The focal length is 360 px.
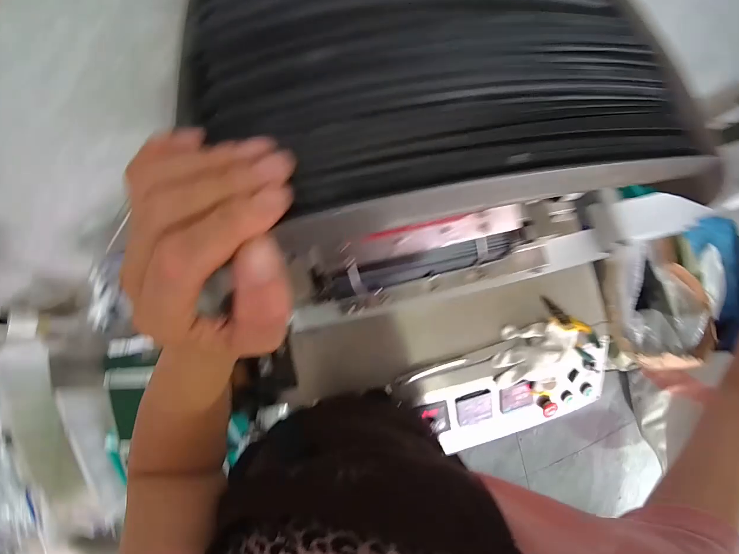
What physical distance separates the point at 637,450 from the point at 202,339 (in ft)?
5.063

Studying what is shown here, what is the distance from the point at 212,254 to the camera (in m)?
0.105

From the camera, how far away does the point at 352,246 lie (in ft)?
1.420

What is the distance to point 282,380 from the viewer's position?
24.44 inches

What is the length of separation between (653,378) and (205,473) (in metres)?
1.310

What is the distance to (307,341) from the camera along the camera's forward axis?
0.667 m

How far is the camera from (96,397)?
74.9cm

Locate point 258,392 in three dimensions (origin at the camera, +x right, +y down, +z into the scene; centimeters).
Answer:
(-19.6, 20.2, 59.3)

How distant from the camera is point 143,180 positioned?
0.349ft

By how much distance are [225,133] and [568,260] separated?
598 millimetres

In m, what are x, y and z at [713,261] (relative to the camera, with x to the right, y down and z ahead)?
(1.215, -0.057, 0.840)

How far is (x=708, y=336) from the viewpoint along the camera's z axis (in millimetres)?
630

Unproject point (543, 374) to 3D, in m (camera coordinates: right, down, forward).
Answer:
(0.306, 0.172, 0.571)

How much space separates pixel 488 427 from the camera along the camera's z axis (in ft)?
2.086

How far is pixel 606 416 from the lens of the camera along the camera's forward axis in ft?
3.501
